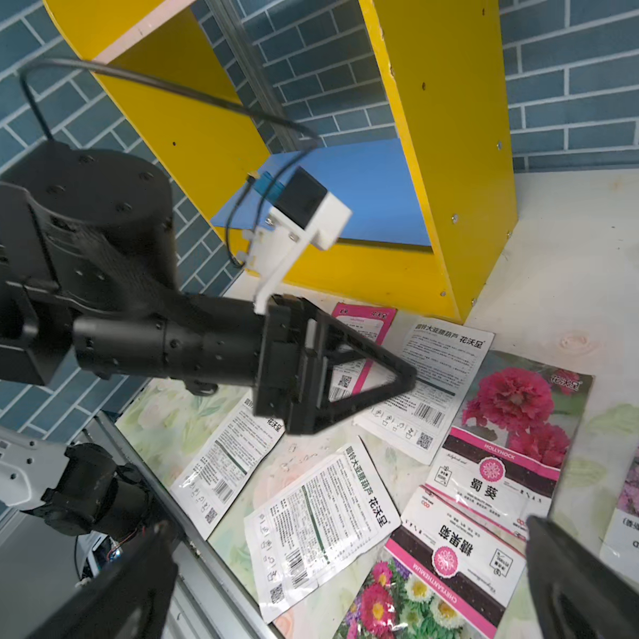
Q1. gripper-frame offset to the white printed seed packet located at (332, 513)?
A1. Left 1.0 centimetres, down 26.8 centimetres and forward 21.7 centimetres

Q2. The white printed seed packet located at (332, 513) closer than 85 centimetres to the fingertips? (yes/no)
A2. Yes

